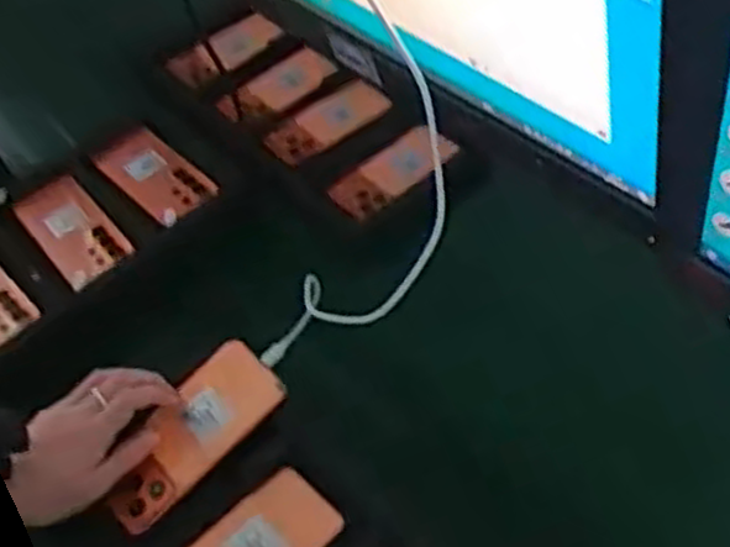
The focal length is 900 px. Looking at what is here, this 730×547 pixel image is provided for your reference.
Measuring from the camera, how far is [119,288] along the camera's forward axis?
96.4 cm

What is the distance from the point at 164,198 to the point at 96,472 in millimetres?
441

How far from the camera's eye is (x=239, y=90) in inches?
47.60

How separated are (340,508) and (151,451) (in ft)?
0.496

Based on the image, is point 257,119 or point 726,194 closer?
point 726,194

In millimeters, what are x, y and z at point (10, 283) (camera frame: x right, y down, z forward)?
(-375, 13, 998)

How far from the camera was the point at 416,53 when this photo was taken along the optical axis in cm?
48.6

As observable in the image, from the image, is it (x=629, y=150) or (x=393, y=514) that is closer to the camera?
(x=629, y=150)

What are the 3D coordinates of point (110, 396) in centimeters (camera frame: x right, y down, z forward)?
(-19.2, 9.5, 69.9)

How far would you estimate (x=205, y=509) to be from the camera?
2.265ft

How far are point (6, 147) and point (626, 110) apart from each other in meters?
0.979

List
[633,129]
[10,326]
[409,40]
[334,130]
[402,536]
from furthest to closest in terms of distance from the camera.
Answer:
[334,130] > [10,326] > [402,536] > [409,40] > [633,129]

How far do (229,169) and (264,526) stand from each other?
58.1 cm

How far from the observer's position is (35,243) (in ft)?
3.328

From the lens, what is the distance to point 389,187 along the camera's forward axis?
1.040m

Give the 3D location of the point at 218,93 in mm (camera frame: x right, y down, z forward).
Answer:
(-190, -234, 1227)

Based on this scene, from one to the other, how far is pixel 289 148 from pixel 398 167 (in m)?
0.151

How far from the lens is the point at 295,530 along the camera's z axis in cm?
67.0

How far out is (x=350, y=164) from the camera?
110.1cm

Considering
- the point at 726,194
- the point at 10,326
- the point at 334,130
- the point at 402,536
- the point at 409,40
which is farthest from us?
the point at 334,130

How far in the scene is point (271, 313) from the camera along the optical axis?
0.946 m

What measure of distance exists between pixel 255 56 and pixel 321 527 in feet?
2.462

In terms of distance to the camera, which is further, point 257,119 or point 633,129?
point 257,119
